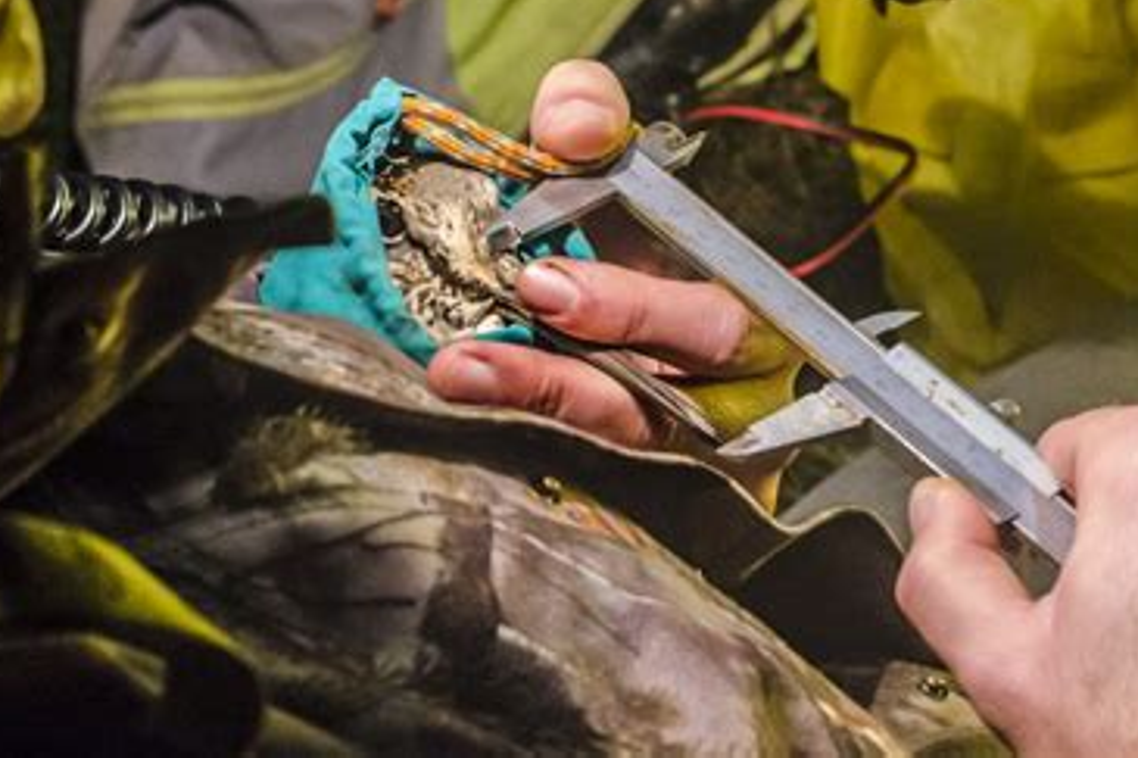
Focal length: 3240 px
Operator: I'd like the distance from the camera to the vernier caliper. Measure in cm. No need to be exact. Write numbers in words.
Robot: eighty-eight centimetres
